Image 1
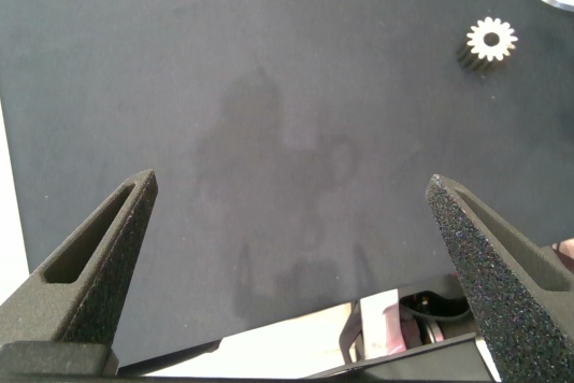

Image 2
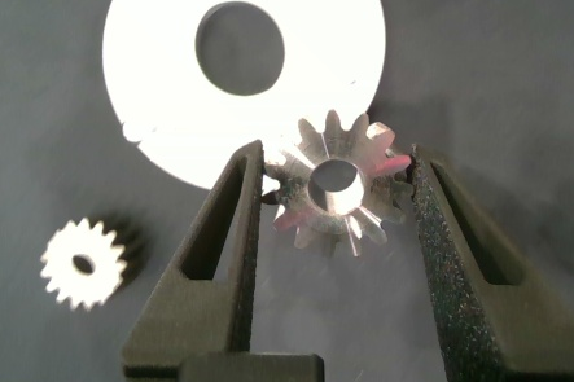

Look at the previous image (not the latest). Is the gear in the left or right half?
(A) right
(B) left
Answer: A
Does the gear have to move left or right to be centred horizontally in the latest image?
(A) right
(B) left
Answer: A
